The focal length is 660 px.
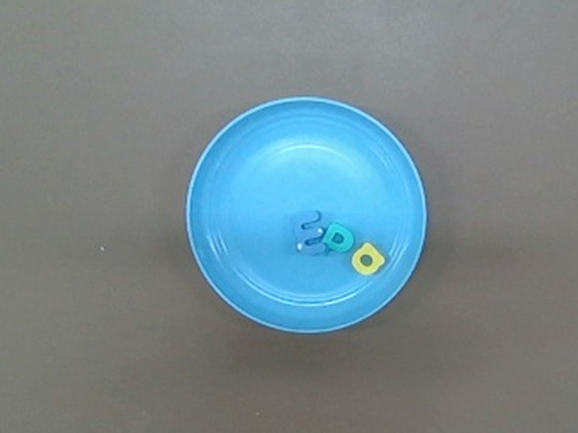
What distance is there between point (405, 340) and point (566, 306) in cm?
14.8

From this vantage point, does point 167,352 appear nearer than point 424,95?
No

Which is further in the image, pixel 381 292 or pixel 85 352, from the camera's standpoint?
pixel 85 352

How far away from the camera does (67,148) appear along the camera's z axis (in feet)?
1.89

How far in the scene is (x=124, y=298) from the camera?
593 mm

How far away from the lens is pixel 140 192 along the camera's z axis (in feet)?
1.89

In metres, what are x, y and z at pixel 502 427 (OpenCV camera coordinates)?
(0.198, 0.196, 0.585)

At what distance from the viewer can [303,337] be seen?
0.59m

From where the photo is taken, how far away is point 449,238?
0.56 meters

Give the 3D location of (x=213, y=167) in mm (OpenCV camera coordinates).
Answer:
(-61, -40, 553)

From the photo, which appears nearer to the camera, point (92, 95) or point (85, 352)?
point (92, 95)

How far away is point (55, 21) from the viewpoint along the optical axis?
0.56 m

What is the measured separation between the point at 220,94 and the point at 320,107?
8.6cm

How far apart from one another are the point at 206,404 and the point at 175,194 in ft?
0.64

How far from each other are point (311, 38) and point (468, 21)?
0.421ft

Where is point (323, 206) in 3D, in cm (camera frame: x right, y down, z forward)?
(3.0, -0.8, 56.0)

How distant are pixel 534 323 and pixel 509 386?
63 mm

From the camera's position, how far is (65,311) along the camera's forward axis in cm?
59.9

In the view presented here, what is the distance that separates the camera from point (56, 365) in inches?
23.90

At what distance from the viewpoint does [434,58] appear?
53.9cm

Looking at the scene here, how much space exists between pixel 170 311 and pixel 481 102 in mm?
323
